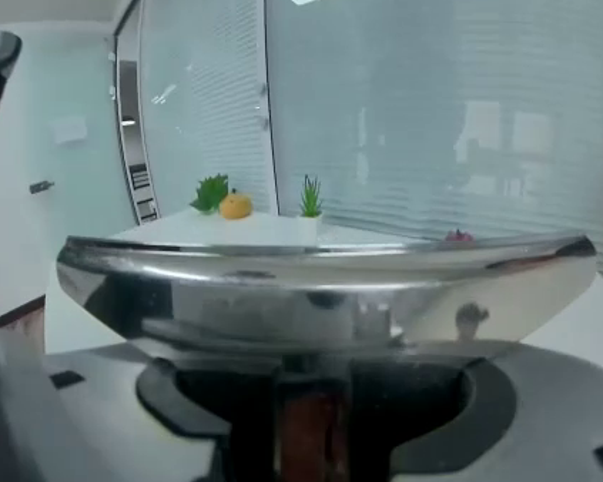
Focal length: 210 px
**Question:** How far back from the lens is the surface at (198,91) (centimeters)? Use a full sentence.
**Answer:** The distance from the camera to the surface at (198,91) is 67.9 cm.

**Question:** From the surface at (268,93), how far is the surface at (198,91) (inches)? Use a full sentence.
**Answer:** As the crow flies, the surface at (268,93) to the surface at (198,91) is 15.3 in.

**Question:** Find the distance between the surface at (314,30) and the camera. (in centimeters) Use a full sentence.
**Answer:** Seen from the camera, the surface at (314,30) lies at a depth of 37.5 cm.

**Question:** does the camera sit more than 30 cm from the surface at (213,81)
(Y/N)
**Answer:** Y

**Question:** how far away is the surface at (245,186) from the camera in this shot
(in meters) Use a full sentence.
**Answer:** Looking through the camera, the surface at (245,186) is about 0.706 m away.

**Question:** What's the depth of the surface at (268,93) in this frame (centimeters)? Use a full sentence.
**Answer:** The distance from the camera to the surface at (268,93) is 51.2 cm.

